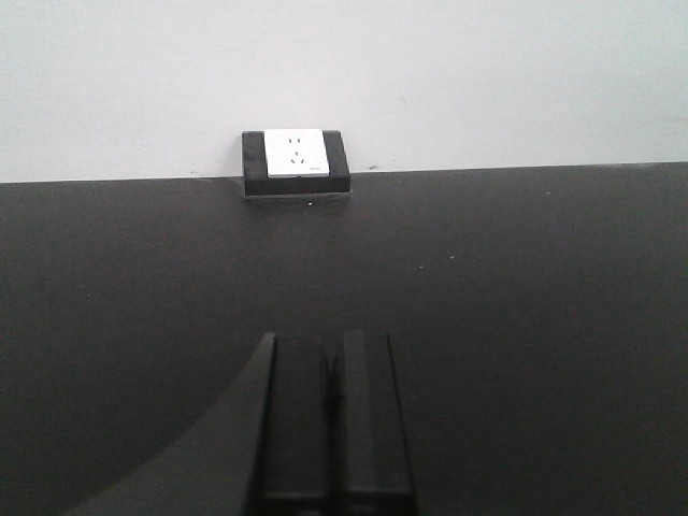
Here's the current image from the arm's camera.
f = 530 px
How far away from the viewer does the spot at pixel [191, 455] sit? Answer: about 3.1 in
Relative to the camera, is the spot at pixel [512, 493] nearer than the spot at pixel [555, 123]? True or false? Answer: true
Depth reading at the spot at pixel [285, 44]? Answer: about 29.5 in
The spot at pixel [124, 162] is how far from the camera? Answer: about 30.8 in
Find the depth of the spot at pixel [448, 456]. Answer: about 13.0 in
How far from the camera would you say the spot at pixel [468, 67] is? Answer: about 31.7 in
